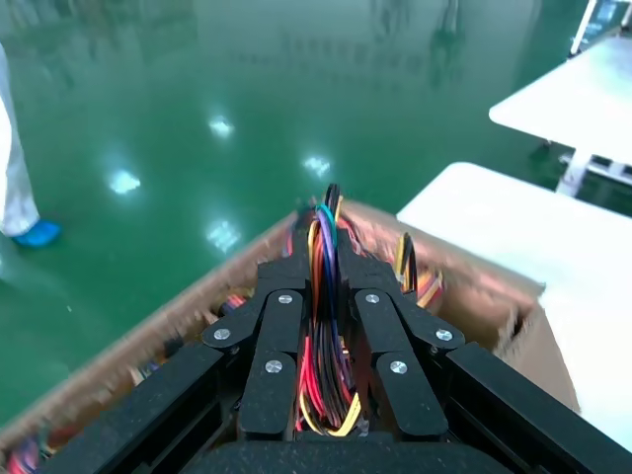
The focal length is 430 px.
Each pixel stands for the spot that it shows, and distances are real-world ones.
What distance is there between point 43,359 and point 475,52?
3704 mm

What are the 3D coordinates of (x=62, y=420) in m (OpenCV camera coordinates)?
(-0.197, 0.143, 0.321)

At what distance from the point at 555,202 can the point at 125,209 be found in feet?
5.760

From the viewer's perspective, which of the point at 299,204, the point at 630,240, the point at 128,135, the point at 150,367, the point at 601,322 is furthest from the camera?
the point at 128,135

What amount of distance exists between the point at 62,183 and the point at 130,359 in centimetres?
214.1

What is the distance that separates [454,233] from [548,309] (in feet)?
0.752

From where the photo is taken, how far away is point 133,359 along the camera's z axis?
36.1cm

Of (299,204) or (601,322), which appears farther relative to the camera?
(299,204)

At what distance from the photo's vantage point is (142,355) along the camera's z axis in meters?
0.366

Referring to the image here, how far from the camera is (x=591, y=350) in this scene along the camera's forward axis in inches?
27.73

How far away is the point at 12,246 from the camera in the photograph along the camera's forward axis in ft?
5.822

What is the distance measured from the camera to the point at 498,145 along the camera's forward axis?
2492 mm

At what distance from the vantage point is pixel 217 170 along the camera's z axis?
2251mm

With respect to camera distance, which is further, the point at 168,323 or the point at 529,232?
the point at 529,232

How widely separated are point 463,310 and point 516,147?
232.5 centimetres

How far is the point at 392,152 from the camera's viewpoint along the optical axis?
2409 mm

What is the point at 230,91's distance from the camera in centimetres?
296.4

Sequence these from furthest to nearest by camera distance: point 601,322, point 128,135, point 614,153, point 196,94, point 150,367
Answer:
point 196,94, point 128,135, point 614,153, point 601,322, point 150,367

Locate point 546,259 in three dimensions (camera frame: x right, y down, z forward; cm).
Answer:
(45.1, 4.4, 85.8)

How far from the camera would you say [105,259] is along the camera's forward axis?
174.9 cm

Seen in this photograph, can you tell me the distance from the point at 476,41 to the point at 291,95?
194.2 cm

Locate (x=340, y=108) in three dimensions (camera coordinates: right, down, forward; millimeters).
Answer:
(153, -834, 2799)

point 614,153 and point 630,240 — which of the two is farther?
point 614,153
